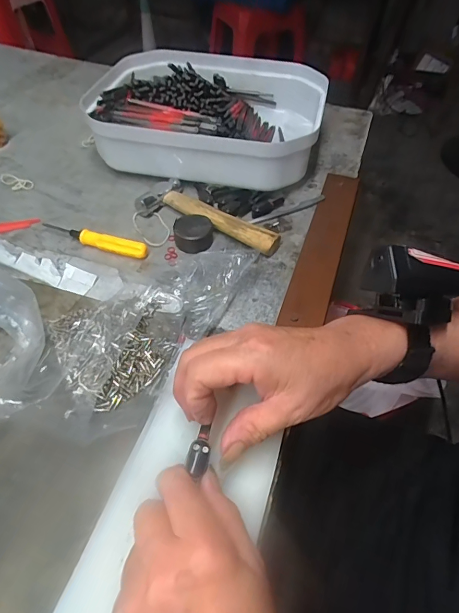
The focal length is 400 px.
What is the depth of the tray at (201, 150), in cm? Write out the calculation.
Opposite edges: (80, 99), (320, 129)
Physical size across the line of sight ≈ 30.4 cm
Size in pixels = √((320 - 80)² + (129 - 99)²) = 242 px
Depth = focal length · physical size / size in pixels = 400 · 30.4 / 242 = 50.2 cm
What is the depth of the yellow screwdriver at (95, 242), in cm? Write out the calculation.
Opposite edges: (43, 226), (148, 250)
Physical size across the line of sight ≈ 10.7 cm
Size in pixels = √((148 - 43)² + (250 - 226)²) = 108 px
Depth = focal length · physical size / size in pixels = 400 · 10.7 / 108 = 39.6 cm
